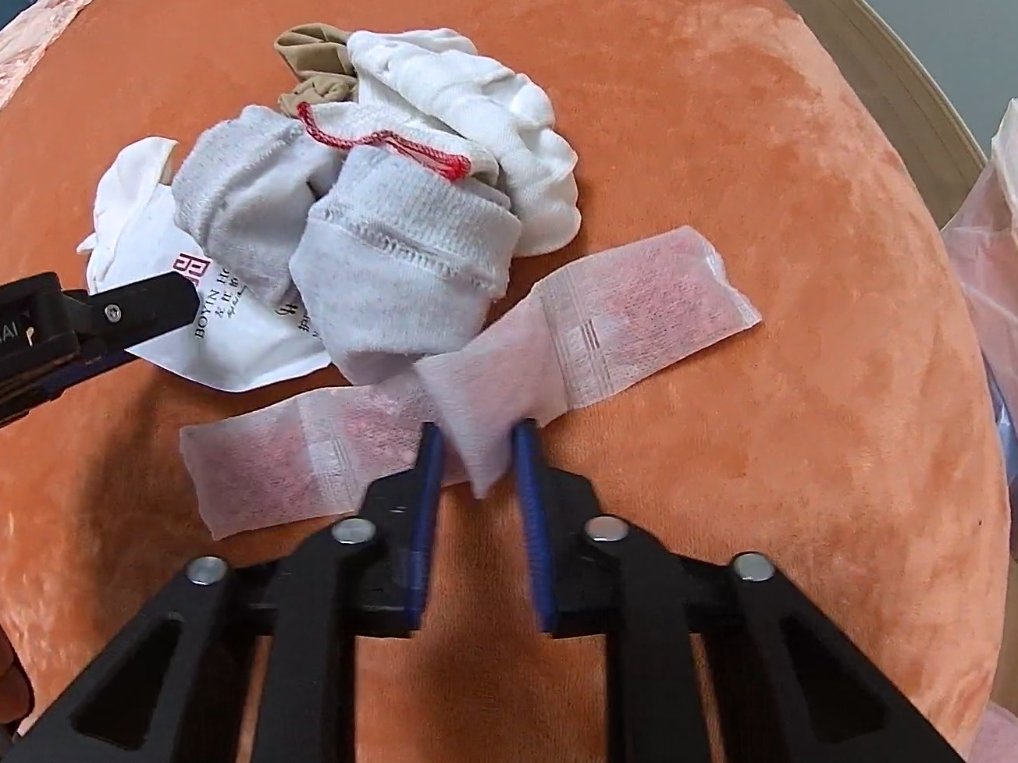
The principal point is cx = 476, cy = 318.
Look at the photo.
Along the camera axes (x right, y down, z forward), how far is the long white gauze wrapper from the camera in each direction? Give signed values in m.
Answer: [0.035, 0.001, 0.135]
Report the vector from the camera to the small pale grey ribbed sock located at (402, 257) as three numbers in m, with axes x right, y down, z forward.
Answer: [-0.019, -0.015, 0.114]
